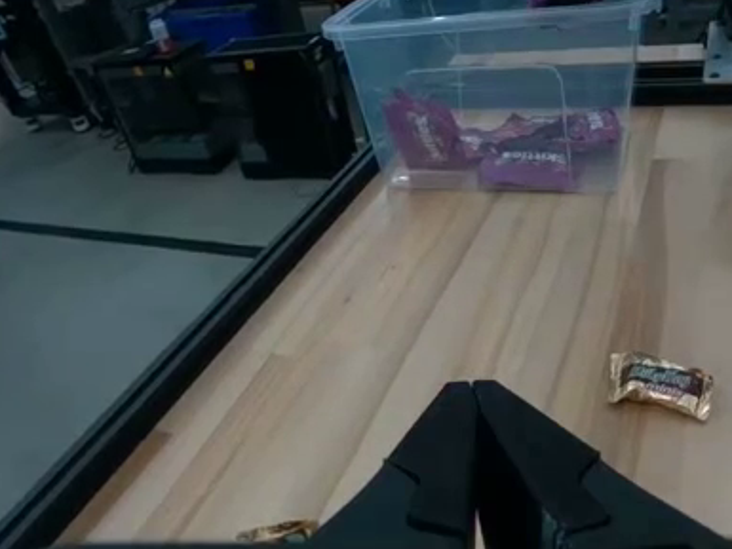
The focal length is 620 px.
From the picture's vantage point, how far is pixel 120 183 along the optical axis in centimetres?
308.6

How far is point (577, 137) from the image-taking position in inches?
18.75

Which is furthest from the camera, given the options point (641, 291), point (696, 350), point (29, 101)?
point (29, 101)

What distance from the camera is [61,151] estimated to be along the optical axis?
366.1 centimetres

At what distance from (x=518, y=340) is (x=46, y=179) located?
11.431 ft

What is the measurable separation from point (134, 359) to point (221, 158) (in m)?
1.35

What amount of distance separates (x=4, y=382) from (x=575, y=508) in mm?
2217

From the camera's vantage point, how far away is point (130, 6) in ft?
10.46

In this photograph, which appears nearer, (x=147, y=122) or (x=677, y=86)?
(x=677, y=86)

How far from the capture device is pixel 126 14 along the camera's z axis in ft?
10.47

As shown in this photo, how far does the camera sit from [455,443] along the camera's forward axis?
7.8cm

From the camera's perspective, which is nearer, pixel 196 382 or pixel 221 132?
pixel 196 382

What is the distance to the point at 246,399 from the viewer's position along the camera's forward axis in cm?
38.5

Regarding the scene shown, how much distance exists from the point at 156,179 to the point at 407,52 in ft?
9.08

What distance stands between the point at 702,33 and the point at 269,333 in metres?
0.60

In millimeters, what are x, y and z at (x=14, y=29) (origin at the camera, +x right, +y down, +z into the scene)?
(-1987, -1386, 3674)

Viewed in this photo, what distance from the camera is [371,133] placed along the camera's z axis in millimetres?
550

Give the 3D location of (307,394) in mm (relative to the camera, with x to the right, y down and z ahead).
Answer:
(-35, 73, 376)

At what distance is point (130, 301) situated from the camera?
2178 mm

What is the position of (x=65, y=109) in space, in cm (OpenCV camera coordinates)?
(-179.0, -98.5, 384.4)

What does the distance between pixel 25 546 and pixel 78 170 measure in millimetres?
3377

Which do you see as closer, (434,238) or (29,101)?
(434,238)

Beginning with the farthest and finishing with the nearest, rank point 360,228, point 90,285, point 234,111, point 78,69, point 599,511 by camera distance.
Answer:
point 78,69 → point 234,111 → point 90,285 → point 360,228 → point 599,511
